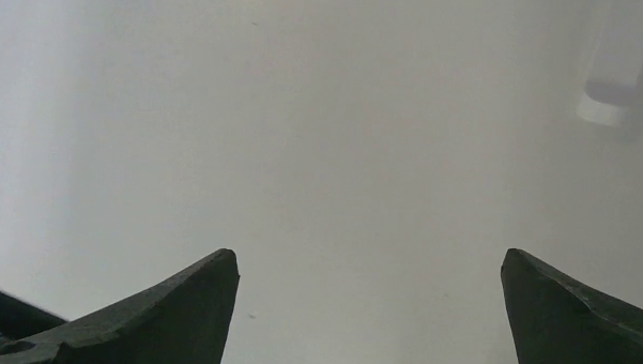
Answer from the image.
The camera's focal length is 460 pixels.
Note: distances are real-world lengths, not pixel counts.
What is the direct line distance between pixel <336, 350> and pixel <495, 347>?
11.7 cm
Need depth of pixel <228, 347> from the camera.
37.6 cm
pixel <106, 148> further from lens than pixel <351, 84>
yes
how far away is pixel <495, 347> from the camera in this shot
30.4 cm
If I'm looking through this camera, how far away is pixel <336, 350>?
34.4 cm
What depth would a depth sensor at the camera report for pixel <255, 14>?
35.9 cm
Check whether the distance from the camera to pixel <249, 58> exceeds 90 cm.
no
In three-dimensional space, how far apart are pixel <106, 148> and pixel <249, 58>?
15.0 cm
